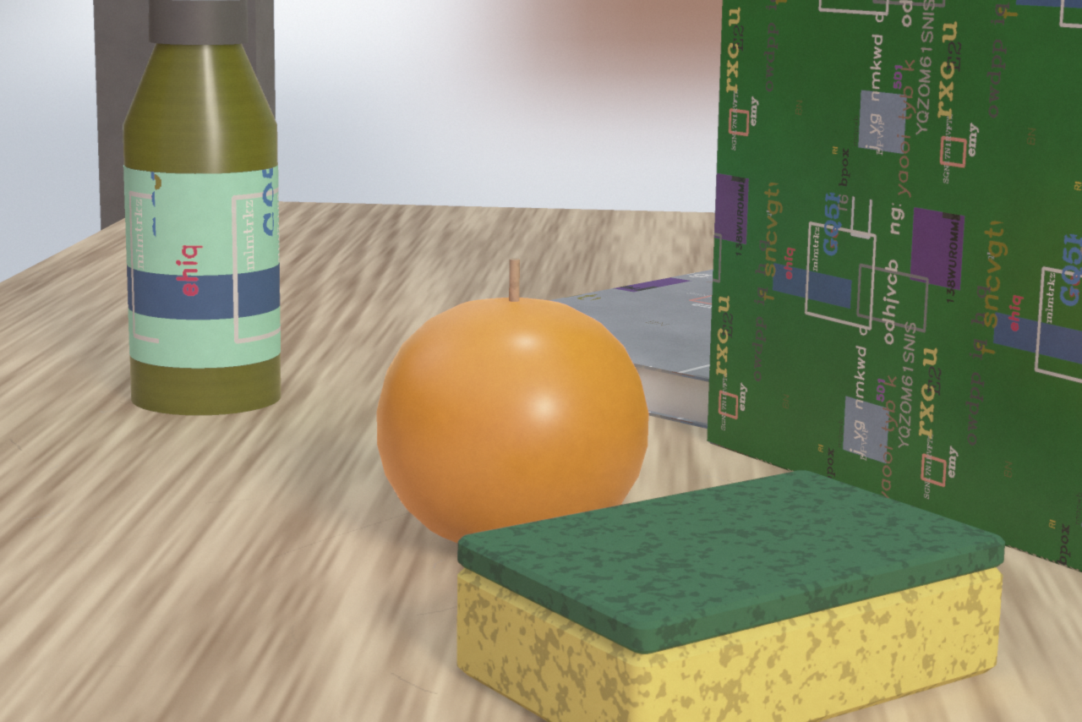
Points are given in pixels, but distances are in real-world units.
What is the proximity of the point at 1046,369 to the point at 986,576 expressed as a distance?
0.089 metres

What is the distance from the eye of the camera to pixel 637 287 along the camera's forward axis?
0.740 metres

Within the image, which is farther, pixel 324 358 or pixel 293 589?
pixel 324 358

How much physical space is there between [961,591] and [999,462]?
0.328ft

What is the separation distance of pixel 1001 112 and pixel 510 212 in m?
0.581

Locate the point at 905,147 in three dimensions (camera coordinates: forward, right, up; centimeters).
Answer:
(49.7, 9.3, 5.4)

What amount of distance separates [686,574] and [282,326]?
38.9cm

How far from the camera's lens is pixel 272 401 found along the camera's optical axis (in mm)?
616

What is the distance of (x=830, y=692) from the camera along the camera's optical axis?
1.224 feet

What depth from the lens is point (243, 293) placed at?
0.598 meters

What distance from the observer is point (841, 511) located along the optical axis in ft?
1.349

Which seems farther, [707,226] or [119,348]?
[707,226]

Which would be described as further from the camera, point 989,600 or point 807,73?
point 807,73

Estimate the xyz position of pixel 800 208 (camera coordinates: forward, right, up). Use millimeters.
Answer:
(532, 71, 42)

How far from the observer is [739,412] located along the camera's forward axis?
56.4 cm

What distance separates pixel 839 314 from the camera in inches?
20.63

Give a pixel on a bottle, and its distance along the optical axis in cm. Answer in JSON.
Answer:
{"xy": [202, 218], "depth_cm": 58.8}

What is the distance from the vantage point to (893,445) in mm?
513
